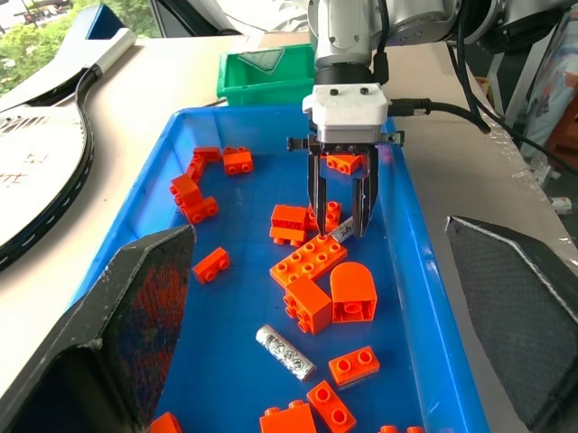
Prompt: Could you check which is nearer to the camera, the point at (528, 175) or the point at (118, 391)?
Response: The point at (118, 391)

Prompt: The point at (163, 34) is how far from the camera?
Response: 93.1 centimeters

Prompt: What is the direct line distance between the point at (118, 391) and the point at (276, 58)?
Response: 46.3 centimeters

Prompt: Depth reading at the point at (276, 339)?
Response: 24.0 centimeters

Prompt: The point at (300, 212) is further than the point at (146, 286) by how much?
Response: 24.6 centimeters

